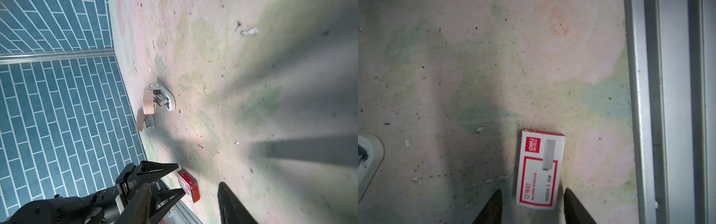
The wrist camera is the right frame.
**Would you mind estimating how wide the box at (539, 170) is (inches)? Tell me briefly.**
Somewhere near 1.2 in.

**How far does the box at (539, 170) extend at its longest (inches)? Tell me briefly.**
2.1 in end to end.

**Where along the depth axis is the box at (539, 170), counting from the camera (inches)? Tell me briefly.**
Looks like 3.5 in.

